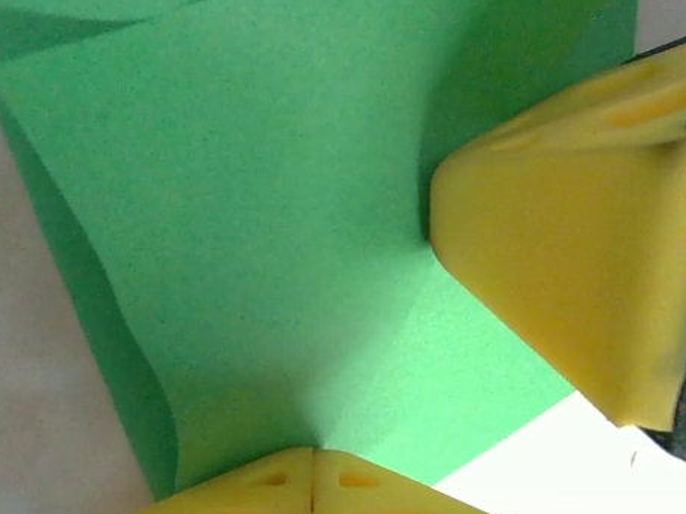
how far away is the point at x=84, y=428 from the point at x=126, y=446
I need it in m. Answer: 0.007m
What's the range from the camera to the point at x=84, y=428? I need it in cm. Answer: 7.0cm
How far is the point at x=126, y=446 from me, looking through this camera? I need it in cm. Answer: 7.4cm
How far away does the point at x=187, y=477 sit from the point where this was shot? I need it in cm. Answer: 7.9cm
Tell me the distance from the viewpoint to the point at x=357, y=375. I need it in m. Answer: 0.091m
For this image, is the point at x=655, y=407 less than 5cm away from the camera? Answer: no
